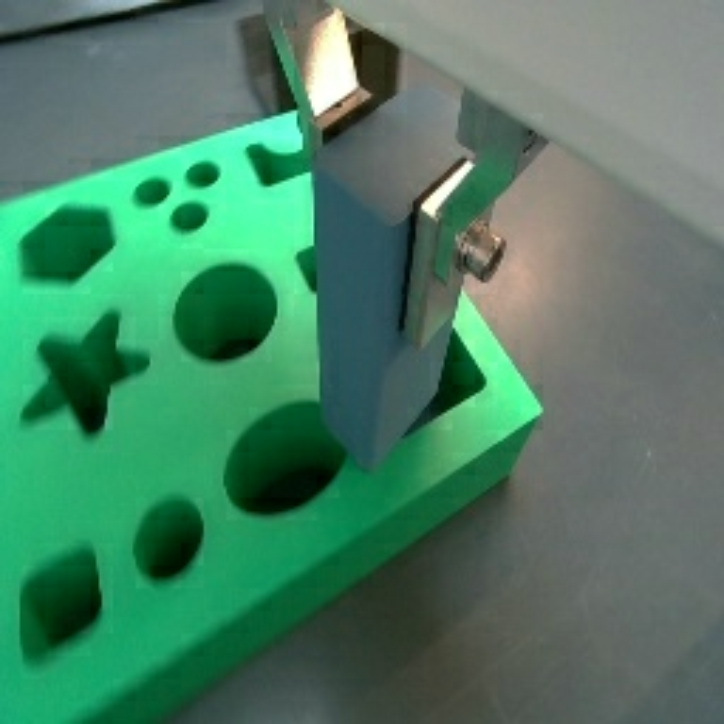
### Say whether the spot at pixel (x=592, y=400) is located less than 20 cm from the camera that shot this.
no

